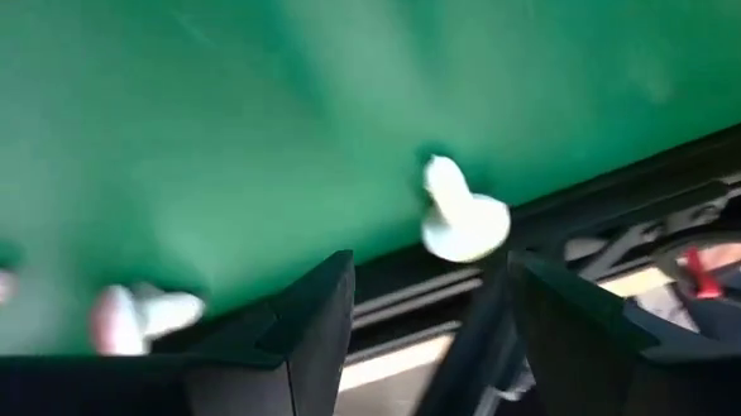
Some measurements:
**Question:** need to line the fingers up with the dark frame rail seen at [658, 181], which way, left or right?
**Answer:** From what I can see, right.

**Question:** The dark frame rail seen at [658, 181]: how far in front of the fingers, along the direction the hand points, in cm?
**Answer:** About 5.2 cm along the axis.

